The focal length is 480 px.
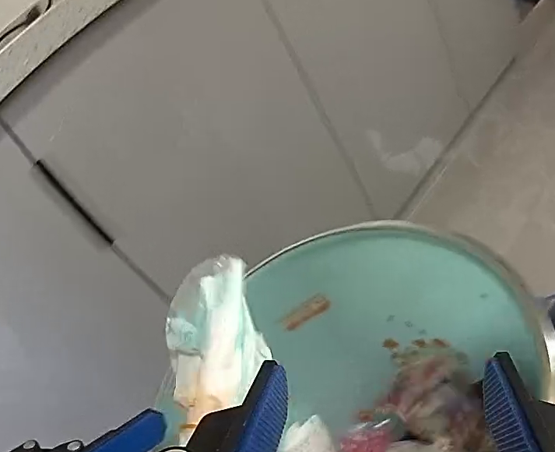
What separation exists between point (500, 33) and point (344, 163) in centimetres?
67.5

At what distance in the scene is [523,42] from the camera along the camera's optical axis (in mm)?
1237

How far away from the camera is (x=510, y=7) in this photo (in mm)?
1130

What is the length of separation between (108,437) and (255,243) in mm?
584

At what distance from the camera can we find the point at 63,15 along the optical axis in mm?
472

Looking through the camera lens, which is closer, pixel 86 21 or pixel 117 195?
pixel 86 21

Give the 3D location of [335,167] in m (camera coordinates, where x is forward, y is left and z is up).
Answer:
(0.855, -0.103, 0.104)

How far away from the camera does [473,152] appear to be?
3.700 feet

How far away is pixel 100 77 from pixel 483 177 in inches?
34.45

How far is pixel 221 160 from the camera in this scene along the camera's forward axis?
27.29 inches

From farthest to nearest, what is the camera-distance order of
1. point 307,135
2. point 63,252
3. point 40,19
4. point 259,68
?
point 307,135 → point 259,68 → point 63,252 → point 40,19

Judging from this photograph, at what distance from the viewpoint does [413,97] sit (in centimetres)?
95.3

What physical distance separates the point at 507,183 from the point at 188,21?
790mm

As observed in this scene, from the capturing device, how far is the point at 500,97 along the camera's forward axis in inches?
46.72

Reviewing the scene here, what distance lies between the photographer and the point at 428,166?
1.049m

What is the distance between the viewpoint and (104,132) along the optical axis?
56.8cm

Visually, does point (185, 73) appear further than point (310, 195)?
No

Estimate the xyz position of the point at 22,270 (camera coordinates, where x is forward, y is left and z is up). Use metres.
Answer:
(0.536, 0.319, -0.049)

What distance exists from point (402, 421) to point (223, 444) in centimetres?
22.6

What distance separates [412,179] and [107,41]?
71.2 centimetres

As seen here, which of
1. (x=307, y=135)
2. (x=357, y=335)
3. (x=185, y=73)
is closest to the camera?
(x=357, y=335)

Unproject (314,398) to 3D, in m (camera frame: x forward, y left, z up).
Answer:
(0.354, -0.025, -0.132)

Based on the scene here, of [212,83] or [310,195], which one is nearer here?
[212,83]
